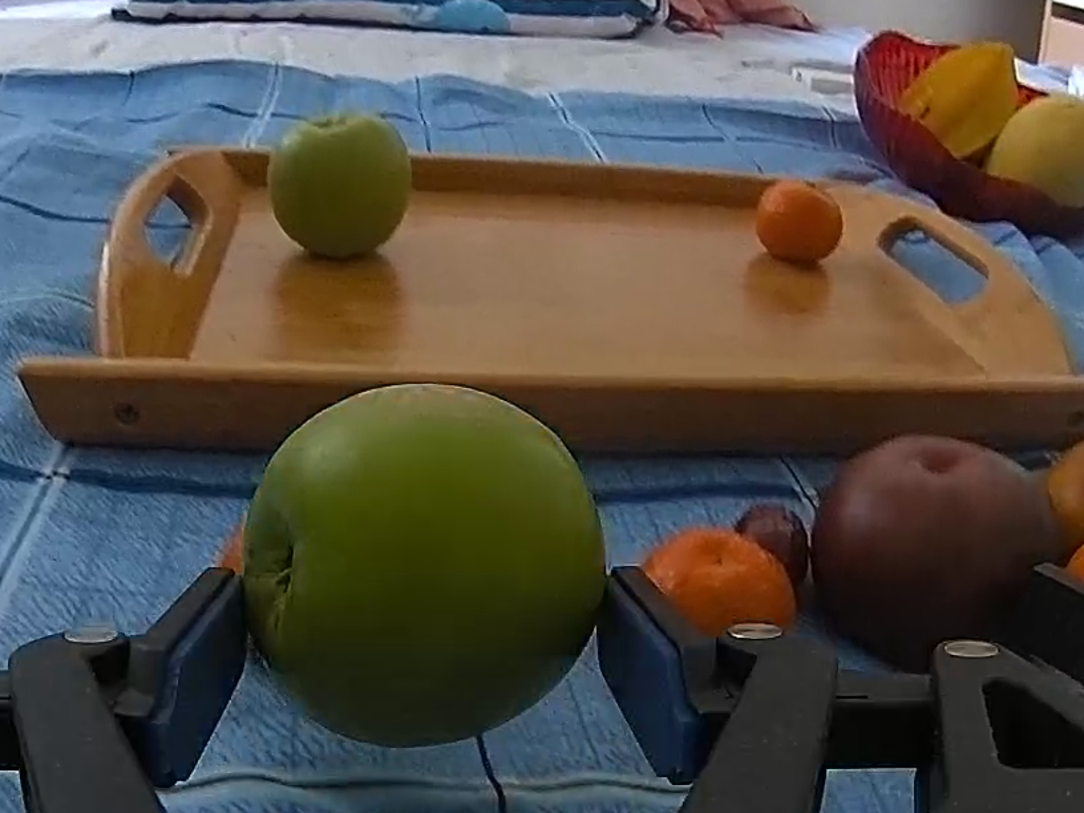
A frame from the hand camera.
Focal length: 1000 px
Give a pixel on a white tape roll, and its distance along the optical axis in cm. Not in frame.
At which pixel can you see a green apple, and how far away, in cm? 424,561, 13 centimetres
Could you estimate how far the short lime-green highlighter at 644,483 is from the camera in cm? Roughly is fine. Short lime-green highlighter not found.
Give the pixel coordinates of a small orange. 800,222
